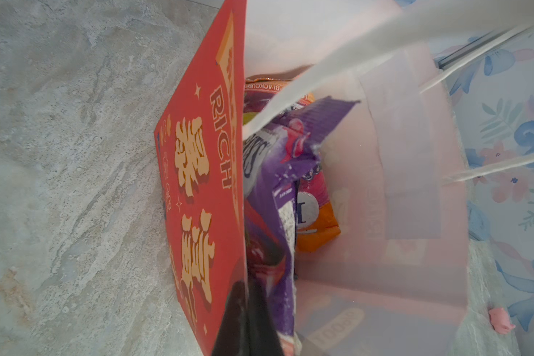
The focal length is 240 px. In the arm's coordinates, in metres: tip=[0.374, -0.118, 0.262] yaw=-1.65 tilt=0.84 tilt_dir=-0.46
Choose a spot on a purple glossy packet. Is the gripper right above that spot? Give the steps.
Purple glossy packet: pixel (281, 151)
Spot straight below the gripper: (227, 283)
Offset right in the image ~ 0.016 m
Offset up in the image ~ 0.055 m
Image right, in the arm's axes = (cos(yaw), sin(yaw)) = (cos(-1.65), sin(-1.65)) = (-0.079, -0.997)
Image up, in the arm's axes = (-sin(yaw), cos(yaw)) = (0.997, -0.079)
Move = offset right * image right + offset up * image up = 0.016 * (-0.079, -0.997) + 0.055 * (0.997, -0.079) = (0.054, -0.020) m
Target = tip + move = (0.374, -0.118) + (0.054, -0.020) = (0.428, -0.138) m
Length of the move = sqrt(0.054**2 + (-0.020)**2) = 0.058 m
Lined up (within 0.02 m)? 0.058 >= 0.02, so no
